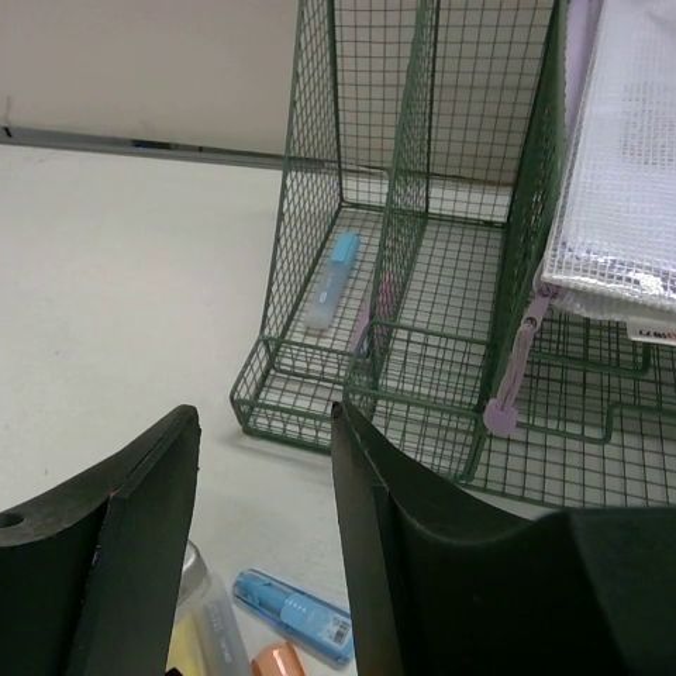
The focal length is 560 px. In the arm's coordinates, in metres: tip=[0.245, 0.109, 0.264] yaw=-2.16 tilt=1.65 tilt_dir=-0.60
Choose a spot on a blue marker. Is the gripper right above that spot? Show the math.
Blue marker: at (296, 613)
Spot straight below the gripper: (331, 668)
Error right in the image ~ -0.018 m
Error up in the image ~ 0.027 m
Image right, in the arm's axes = (cos(yaw), sin(yaw)) = (cos(-2.16), sin(-2.16)) = (-0.556, -0.831)
Image up, in the arm's axes = (-sin(yaw), cos(yaw)) = (0.831, -0.556)
Move = error right * image right + error up * image up = -0.018 * (-0.556, -0.831) + 0.027 * (0.831, -0.556) = (0.032, 0.000) m
Target = tip + move = (0.245, 0.109) + (0.032, 0.000) = (0.277, 0.109) m
Distance to move = sqrt(0.032**2 + 0.000**2) = 0.032 m
Lined up (within 0.02 m)? 0.032 >= 0.02, so no
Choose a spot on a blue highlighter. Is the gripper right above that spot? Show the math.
Blue highlighter: at (333, 275)
Spot straight below the gripper: (331, 668)
Error right in the image ~ 0.025 m
Error up in the image ~ 0.317 m
Image right, in the arm's axes = (cos(yaw), sin(yaw)) = (cos(-2.16), sin(-2.16)) = (-0.556, -0.831)
Image up, in the arm's axes = (-sin(yaw), cos(yaw)) = (0.831, -0.556)
Move = error right * image right + error up * image up = 0.025 * (-0.556, -0.831) + 0.317 * (0.831, -0.556) = (0.250, -0.197) m
Target = tip + move = (0.245, 0.109) + (0.250, -0.197) = (0.495, -0.088) m
Distance to move = sqrt(0.250**2 + (-0.197)**2) = 0.318 m
Lined up (within 0.02 m)? 0.318 >= 0.02, so no
